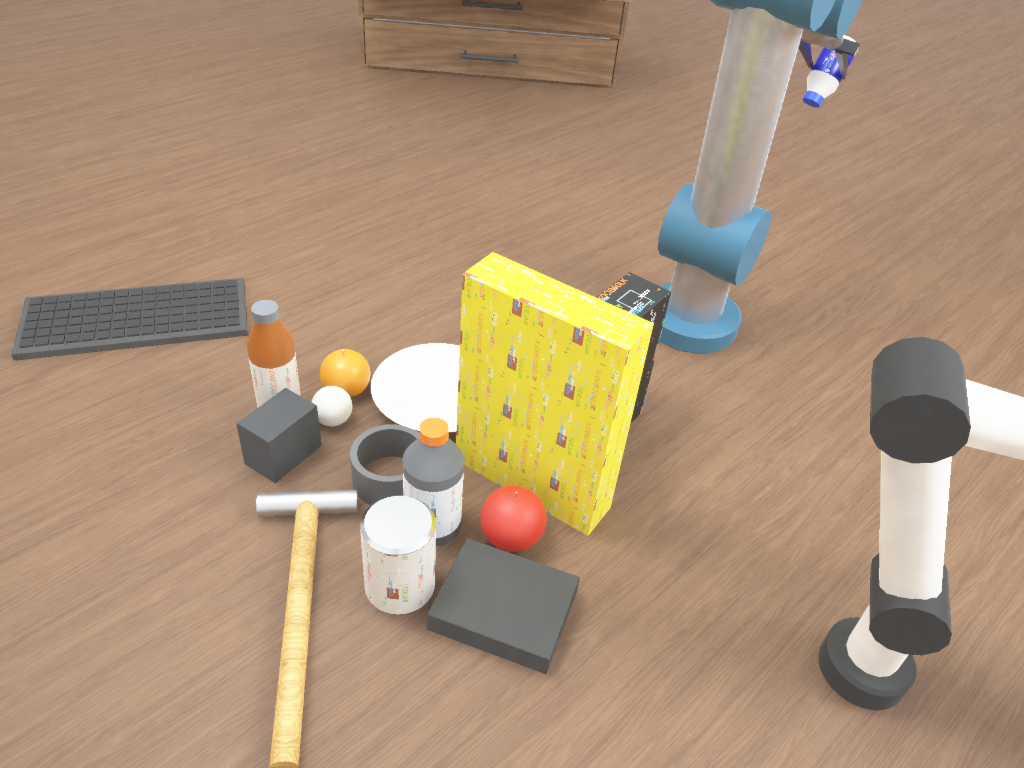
Query: The box located at (279, 434) and the surface at (284, 641): which is further from the camera?
Result: box located at (279, 434)
Query: Given 600 millimetres, is the bottle located at (436, 476) nearer the camera than that? True or false?
Result: false
Query: What's the range from the camera to the can located at (398, 554) in mm? Leave out the unit.
Result: 793
